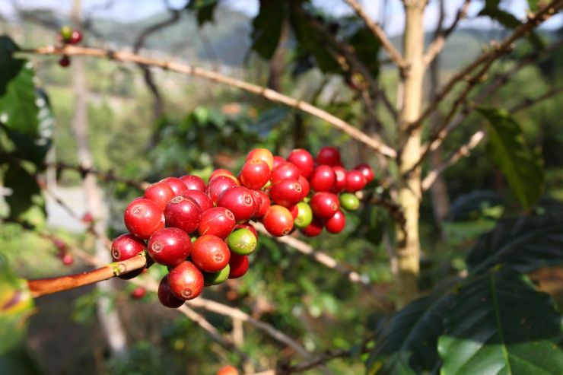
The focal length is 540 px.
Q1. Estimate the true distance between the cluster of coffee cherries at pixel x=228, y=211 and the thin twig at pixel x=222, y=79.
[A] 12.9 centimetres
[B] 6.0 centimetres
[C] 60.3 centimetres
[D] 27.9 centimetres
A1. [A]

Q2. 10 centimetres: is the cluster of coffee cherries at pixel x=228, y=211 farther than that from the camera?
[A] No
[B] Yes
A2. [B]

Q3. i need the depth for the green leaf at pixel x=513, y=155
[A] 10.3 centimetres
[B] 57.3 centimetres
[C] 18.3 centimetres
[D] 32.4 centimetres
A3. [D]

